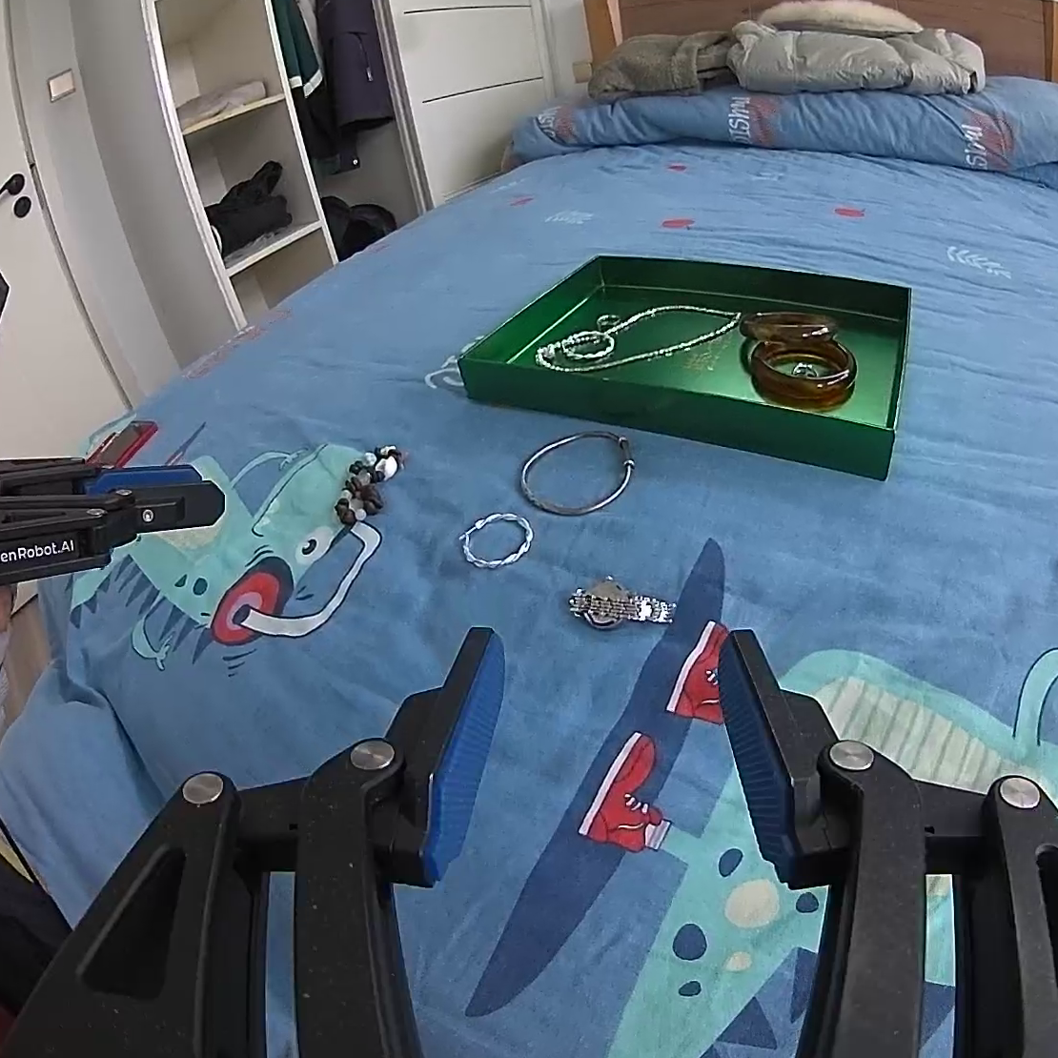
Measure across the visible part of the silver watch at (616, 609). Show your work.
Real span ~ 4.2 cm
Edges: (574, 592), (656, 625)
Span in pixels = sqrt((656 - 574)**2 + (625 - 592)**2) = 88 px
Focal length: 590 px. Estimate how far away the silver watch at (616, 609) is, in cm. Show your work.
Distance from the camera = focal length * real span / span in pixels = 590 * 4.2 / 88 = 28.2 cm
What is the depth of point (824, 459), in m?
0.319
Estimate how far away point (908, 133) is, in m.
0.991
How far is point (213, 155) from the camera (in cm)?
128.2
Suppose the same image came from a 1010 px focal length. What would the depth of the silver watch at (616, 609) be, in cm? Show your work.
Distance from the camera = focal length * real span / span in pixels = 1010 * 4.2 / 88 = 48.2 cm
